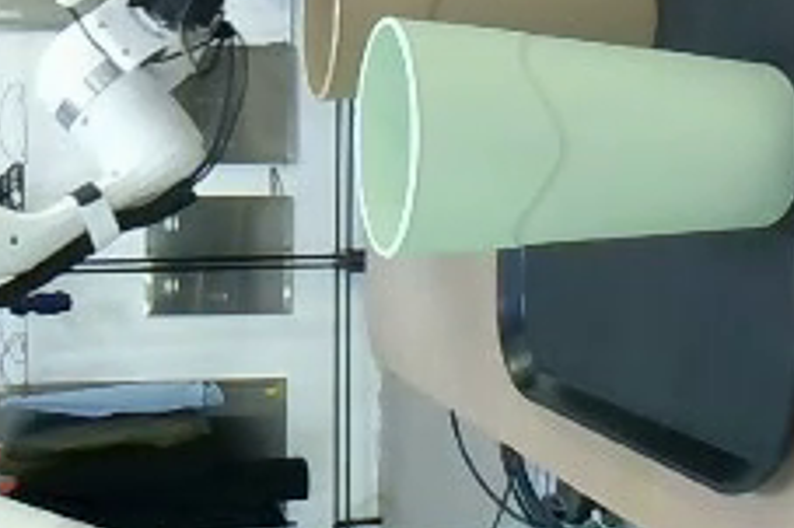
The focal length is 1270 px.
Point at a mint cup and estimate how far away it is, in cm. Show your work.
Pixel: (505, 138)
Endpoints: (578, 43), (578, 239)
Size in pixels = 239 − 43 = 196 px
Real size ≈ 7.1 cm
Depth = focal length × real size ÷ size in pixels = 1270 × 7.1 ÷ 196 = 46.0 cm
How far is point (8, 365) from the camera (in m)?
4.098
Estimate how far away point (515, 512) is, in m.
1.098
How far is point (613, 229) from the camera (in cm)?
46.7
